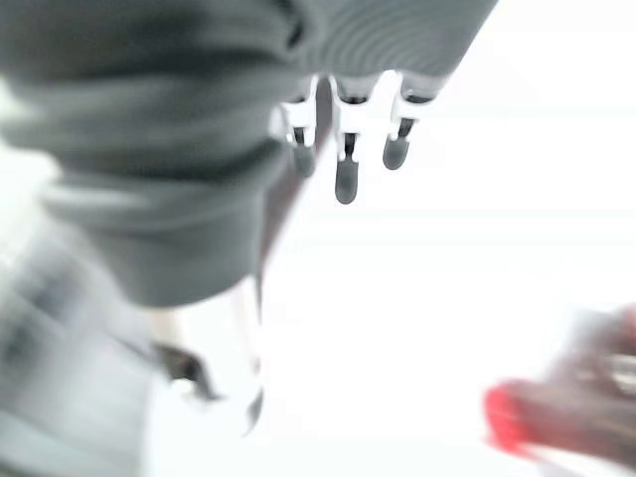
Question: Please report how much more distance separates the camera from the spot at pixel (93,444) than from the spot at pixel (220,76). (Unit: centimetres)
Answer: It's 21.1 cm farther away.

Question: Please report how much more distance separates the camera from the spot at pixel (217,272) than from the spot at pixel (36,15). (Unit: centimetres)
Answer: It's 4.5 cm farther away.

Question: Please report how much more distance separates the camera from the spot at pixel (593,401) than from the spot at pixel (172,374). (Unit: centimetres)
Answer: It's 3.4 cm farther away.

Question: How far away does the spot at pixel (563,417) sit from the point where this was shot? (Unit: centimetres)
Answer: Looks like 15.9 cm.

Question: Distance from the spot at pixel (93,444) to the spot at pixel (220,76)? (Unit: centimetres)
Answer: 32.1 cm

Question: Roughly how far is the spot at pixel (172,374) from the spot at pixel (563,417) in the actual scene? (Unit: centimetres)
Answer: Looks like 19.2 cm.

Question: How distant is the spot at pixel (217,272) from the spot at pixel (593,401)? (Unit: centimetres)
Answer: Somewhere around 20.1 cm.

